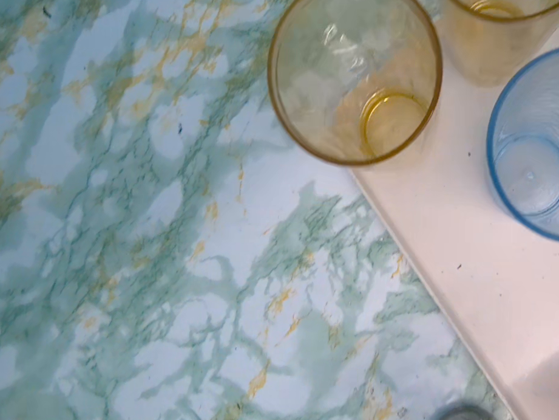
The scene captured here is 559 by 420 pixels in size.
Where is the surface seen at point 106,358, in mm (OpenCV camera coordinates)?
(-143, 125, 423)

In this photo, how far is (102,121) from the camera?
0.426 meters

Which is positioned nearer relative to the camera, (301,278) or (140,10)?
(301,278)

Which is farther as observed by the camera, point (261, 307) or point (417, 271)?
point (261, 307)

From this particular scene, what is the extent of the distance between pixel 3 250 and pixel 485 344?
43.4 cm

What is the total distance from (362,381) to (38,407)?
300mm

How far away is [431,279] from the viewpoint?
11.99 inches

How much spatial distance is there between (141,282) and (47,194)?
11.3 centimetres

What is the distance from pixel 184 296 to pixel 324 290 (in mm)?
125

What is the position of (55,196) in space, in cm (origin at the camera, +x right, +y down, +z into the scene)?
(-18.4, -0.9, 44.3)

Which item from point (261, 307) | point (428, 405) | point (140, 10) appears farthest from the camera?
point (140, 10)

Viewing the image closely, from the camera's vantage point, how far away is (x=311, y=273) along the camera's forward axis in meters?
0.347

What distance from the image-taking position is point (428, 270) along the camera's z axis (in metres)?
0.306

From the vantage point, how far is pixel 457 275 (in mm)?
297

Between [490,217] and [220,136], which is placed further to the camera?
[220,136]

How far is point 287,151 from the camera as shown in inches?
14.11

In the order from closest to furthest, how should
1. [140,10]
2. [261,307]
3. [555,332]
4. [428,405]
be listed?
[555,332] < [428,405] < [261,307] < [140,10]

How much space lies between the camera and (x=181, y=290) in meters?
0.395

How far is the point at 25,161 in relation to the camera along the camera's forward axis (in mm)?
456

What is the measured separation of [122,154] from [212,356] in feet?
0.595

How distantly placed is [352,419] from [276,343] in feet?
0.287

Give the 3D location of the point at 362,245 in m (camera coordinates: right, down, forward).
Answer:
(0.068, 0.027, 0.331)

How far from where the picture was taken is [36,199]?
0.451 m
